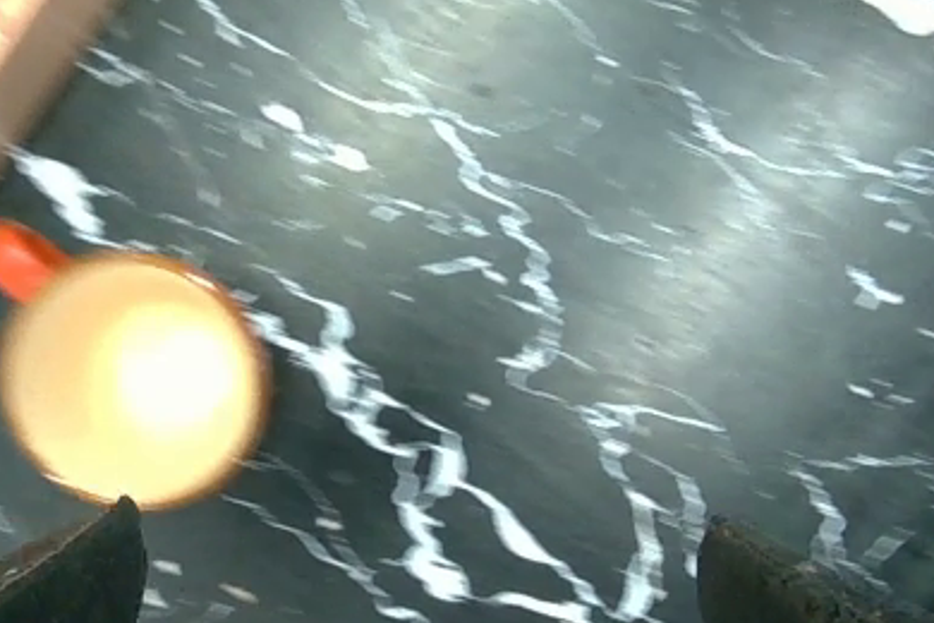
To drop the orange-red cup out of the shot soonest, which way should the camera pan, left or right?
right
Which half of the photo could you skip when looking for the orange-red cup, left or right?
right
